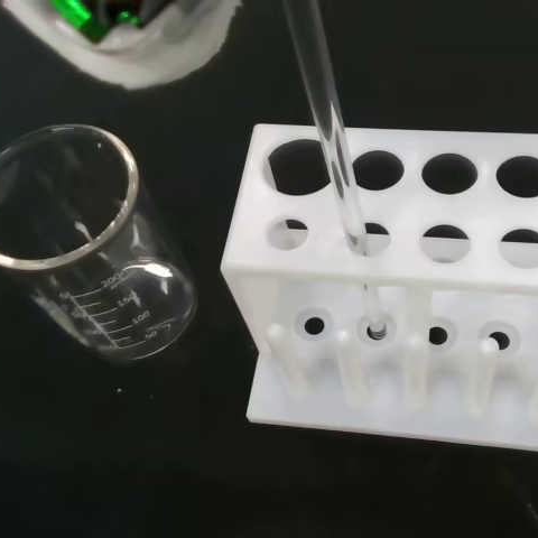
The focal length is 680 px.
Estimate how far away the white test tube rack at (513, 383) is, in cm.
28.8
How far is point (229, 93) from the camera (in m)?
0.412
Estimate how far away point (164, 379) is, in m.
0.324
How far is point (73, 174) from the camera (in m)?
0.292
